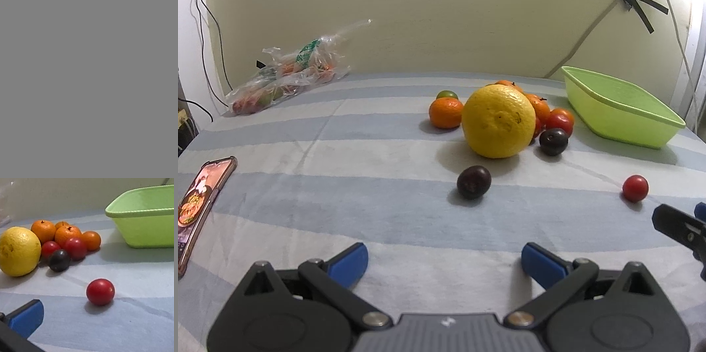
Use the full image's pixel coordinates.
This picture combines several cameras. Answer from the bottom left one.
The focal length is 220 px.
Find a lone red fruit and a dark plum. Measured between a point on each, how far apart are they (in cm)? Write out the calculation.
Lone red fruit: at (100, 291), depth ≈ 18.7 cm
Dark plum: at (59, 260), depth ≈ 25.6 cm
Offset across the image ≈ 5.8 cm
Depth offset = 25.6 − 18.7 = 6.9 cm
Total distance = √(offset across the image² + depth offset²) = √(5.8² + 6.9²) = 9.0 cm
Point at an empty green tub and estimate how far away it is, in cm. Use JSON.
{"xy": [173, 215], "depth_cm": 23.6}
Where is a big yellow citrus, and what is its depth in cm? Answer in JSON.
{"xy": [18, 251], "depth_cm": 24.6}
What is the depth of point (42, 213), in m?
0.595
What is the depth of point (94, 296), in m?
0.188
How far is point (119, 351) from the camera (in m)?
0.147
